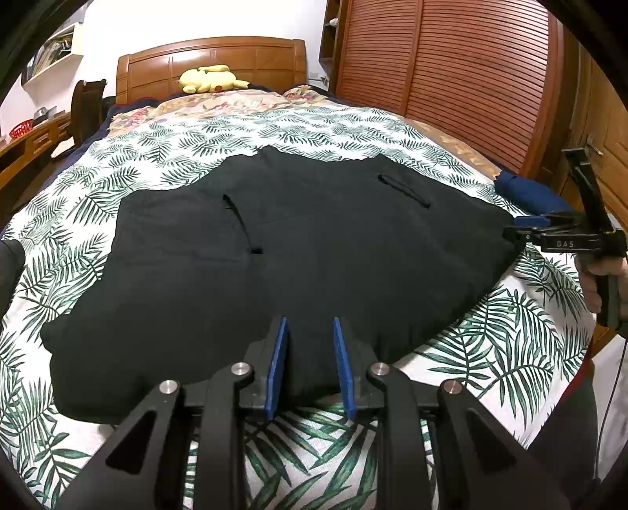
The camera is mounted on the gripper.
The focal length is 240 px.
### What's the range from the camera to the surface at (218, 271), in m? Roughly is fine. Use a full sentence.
Seen from the camera, the surface at (218, 271) lies at a depth of 0.16m.

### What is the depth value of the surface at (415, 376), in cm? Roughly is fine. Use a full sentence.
In camera coordinates, the surface at (415, 376) has a depth of 14cm.

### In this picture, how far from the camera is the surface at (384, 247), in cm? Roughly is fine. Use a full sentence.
Relative to the camera, the surface at (384, 247) sits at a depth of 19cm.

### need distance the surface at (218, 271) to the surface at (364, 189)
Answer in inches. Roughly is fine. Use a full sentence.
The Euclidean distance from the surface at (218, 271) to the surface at (364, 189) measures 8in.

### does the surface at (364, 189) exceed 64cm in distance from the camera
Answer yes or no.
no

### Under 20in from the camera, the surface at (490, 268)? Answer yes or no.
yes

